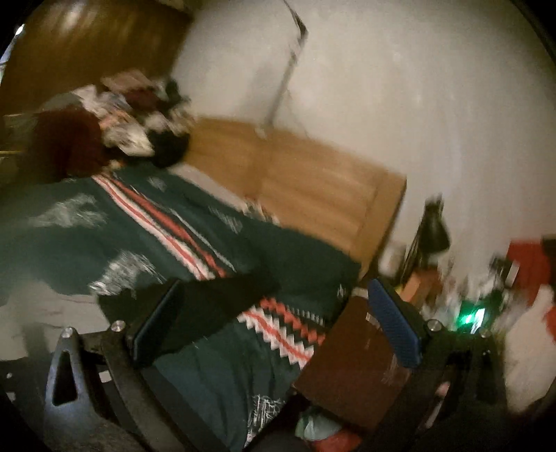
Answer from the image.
Distance of the bed at column 215, row 364 from the lens, in inches? Tell me briefly. Answer: The bed at column 215, row 364 sits about 15.1 in away.
Distance between the bed at column 215, row 364 and the point at column 139, row 153 please
Report lengths in inches. Tell me briefly. Answer: Estimated: 57.2 in.
Could you check which is nearer to the camera, the point at column 358, row 353 or the point at column 204, row 227? Tell me briefly. Answer: The point at column 358, row 353, by the look of it.
How far apart are the point at column 321, row 45 and the point at column 221, row 106 in real space, point to point, in inches? Tell me briefly. Answer: That's roughly 33.1 in.
Camera distance of the point at column 196, row 77, in inches? Tell me briefly. Answer: Close to 59.1 in.
Check which of the point at column 321, row 45 and the point at column 139, row 153 is farther from the camera. Tell me briefly. Answer: The point at column 139, row 153, by depth.
Give me the depth of the point at column 221, row 106. Report lengths in inches. Tell me briefly. Answer: 54.8 in from the camera.
